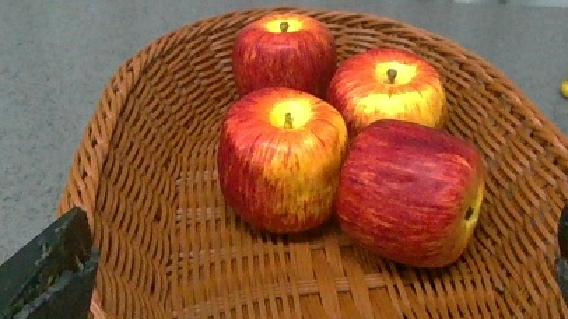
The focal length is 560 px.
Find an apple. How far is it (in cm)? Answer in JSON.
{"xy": [412, 179], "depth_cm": 24.3}
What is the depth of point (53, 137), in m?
0.387
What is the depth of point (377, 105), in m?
0.306
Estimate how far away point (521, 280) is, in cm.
25.9
